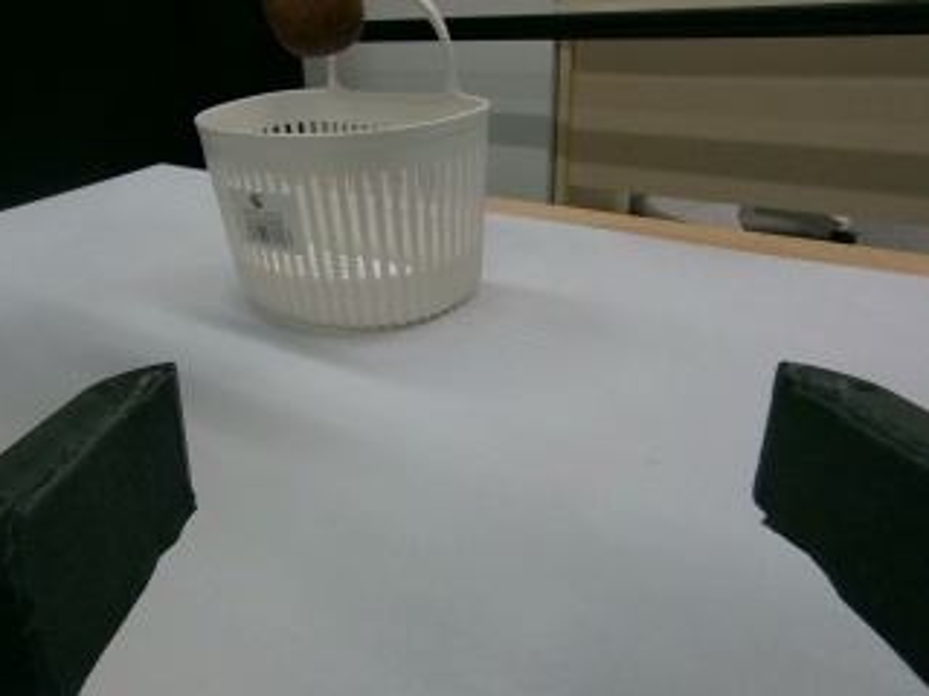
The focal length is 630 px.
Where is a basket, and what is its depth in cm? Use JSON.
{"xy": [346, 169], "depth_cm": 28.0}
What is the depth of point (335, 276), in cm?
30.9
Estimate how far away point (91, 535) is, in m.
0.068
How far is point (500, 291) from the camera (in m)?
0.362
